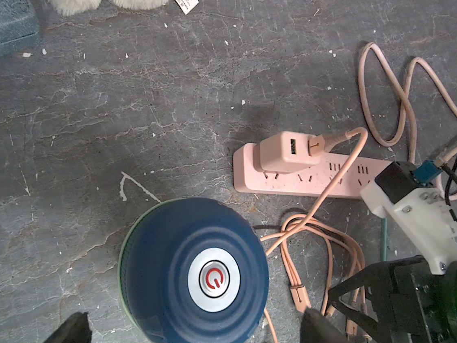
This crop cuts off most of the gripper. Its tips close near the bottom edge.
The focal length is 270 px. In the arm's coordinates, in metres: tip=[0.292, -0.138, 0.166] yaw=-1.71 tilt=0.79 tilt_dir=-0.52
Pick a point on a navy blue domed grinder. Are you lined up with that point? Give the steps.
Navy blue domed grinder: at (173, 247)
Where the gripper would land, going straight down: (165, 308)
Gap right in the image ≈ 0.003 m
Gap up in the image ≈ 0.028 m
Image right, in the arm's axes = (cos(yaw), sin(yaw)) = (cos(-1.71), sin(-1.71)) = (-0.139, -0.990)
Image up, in the arm's axes = (-sin(yaw), cos(yaw)) = (0.990, -0.139)
Move = gap right × image right + gap up × image up = 0.003 × (-0.139, -0.990) + 0.028 × (0.990, -0.139) = (0.027, -0.007) m
Goal = tip + move = (0.292, -0.138) + (0.027, -0.007) = (0.319, -0.145) m
Length of the move = √(0.027² + (-0.007)²) = 0.028 m
Lined up (within 0.02 m)? 0.028 ≥ 0.02, so no
